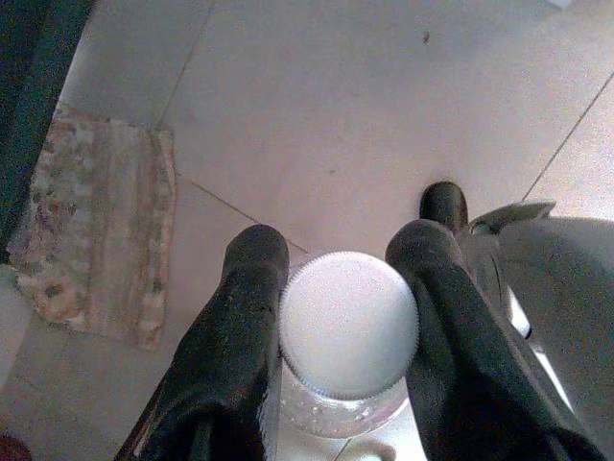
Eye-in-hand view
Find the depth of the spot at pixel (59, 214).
Looking through the camera, the spot at pixel (59, 214) is about 29.2 inches away.
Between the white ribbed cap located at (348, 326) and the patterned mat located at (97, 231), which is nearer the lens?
Measured from the camera, the closer of the patterned mat located at (97, 231) and the white ribbed cap located at (348, 326) is the white ribbed cap.
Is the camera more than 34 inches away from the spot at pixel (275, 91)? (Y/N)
N
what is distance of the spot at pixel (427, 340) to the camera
Seen from the camera, the spot at pixel (427, 340) lies at a depth of 2.8 inches.
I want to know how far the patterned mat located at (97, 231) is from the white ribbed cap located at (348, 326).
The Euclidean distance from the patterned mat located at (97, 231) to the white ribbed cap located at (348, 326) measures 30.5 inches.
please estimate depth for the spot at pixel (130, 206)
The depth of the spot at pixel (130, 206) is 27.9 inches.
